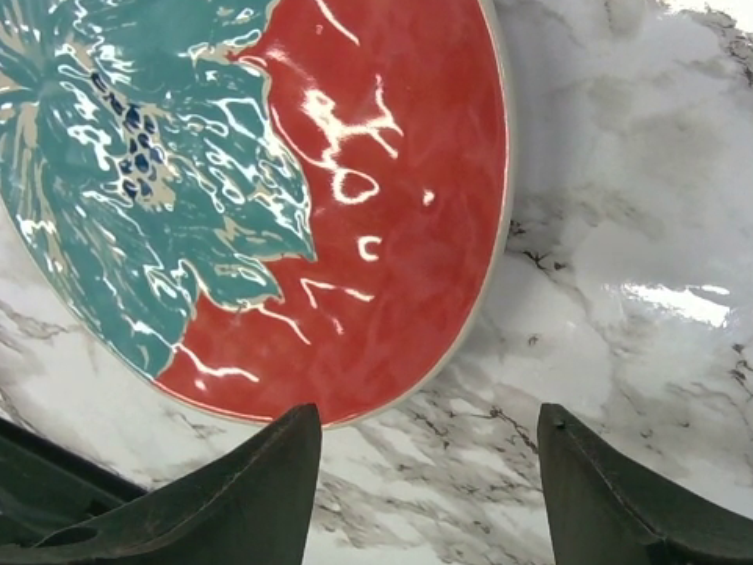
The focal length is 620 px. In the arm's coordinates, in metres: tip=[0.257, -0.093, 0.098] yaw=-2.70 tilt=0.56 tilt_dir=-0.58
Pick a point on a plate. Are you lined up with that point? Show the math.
Plate: pixel (248, 154)
Going straight down, the gripper lands at: (509, 300)
Error right in the image ≈ -0.095 m
Error up in the image ≈ 0.052 m
Image right, in the arm's axes = (cos(yaw), sin(yaw)) = (cos(-2.70), sin(-2.70)) = (-0.904, -0.427)
Image up, in the arm's axes = (-sin(yaw), cos(yaw)) = (0.427, -0.904)
Move = error right * image right + error up * image up = -0.095 * (-0.904, -0.427) + 0.052 * (0.427, -0.904) = (0.108, -0.006) m
Target = tip + move = (0.257, -0.093) + (0.108, -0.006) = (0.365, -0.099) m
Length of the move = sqrt(0.108^2 + (-0.006)^2) = 0.108 m
Lined up (within 0.02 m)? 0.108 >= 0.02, so no
